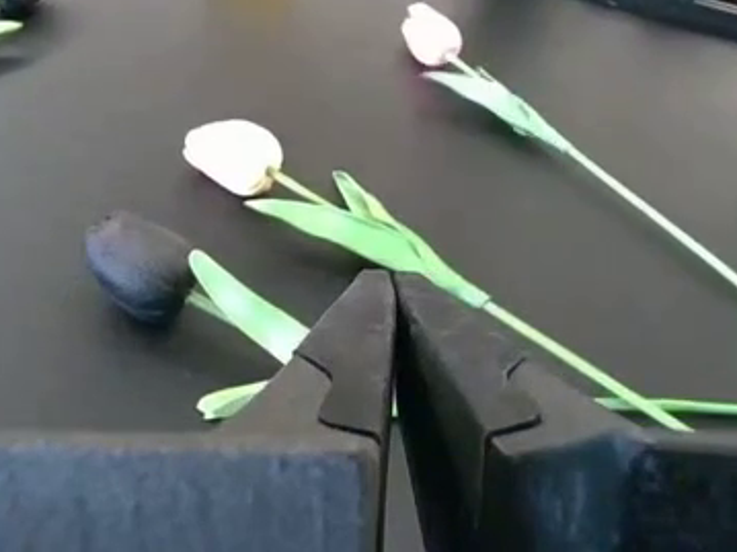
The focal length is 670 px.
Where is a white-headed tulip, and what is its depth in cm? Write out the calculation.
Location: (235, 156)
Edge pixels: (217, 184), (249, 121)
Size in pixels = sqrt((249 - 217)^2 + (184 - 121)^2) = 71 px
Physical size: about 3.6 cm
Distance from the camera = focal length * physical size / size in pixels = 670 * 3.6 / 71 = 34.0 cm
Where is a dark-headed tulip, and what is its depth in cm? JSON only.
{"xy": [138, 265], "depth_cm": 24.3}
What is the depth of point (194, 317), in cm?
26.6
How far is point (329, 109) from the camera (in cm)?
39.3
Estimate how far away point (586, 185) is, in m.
0.375
